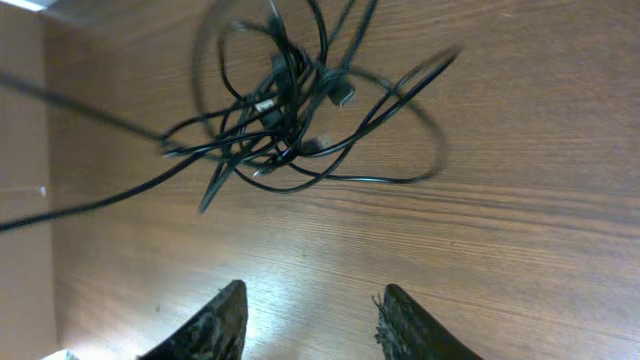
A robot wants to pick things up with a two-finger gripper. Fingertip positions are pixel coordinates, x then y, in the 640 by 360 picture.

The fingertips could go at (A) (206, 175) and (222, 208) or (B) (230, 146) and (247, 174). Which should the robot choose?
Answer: A

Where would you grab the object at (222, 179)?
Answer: [[211, 169], [227, 197]]

